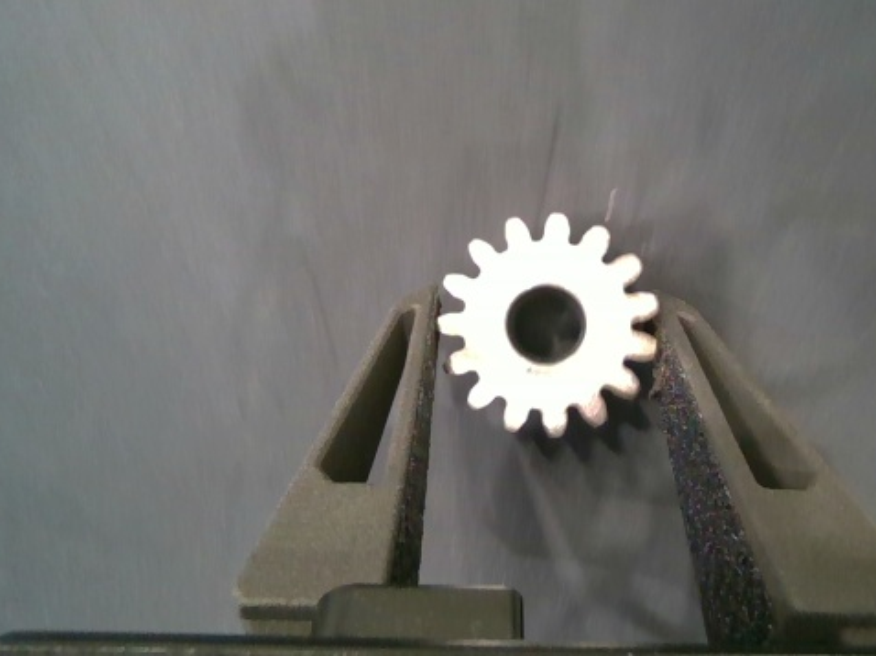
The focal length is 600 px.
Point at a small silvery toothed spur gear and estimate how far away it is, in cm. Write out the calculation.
Pixel: (523, 356)
Edges: (465, 346), (652, 295)
Apparent size = √((652 - 465)² + (346 - 295)²) = 194 px
Real size ≈ 3.7 cm
Distance from the camera = focal length × real size / apparent size = 600 × 3.7 / 194 = 11.4 cm
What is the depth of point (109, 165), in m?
0.15
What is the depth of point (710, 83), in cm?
12.9
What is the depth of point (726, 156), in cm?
13.0
